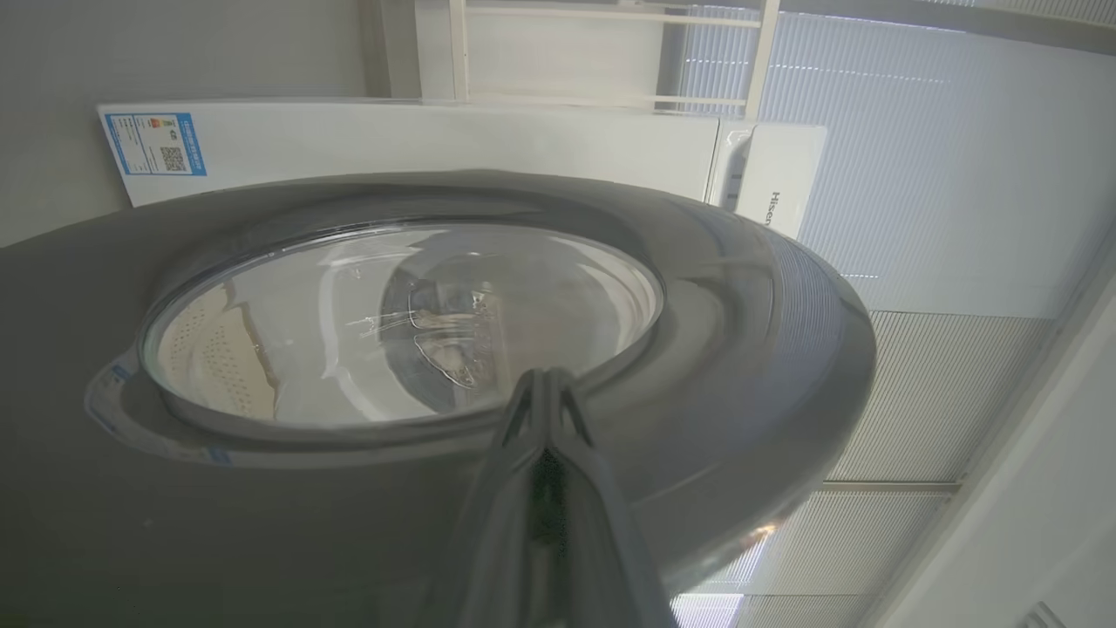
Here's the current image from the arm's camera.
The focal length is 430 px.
the blue label sticker near (154, 145) breadth - 71 millimeters.
camera depth of the blue label sticker near (154, 145) - 467 millimeters.
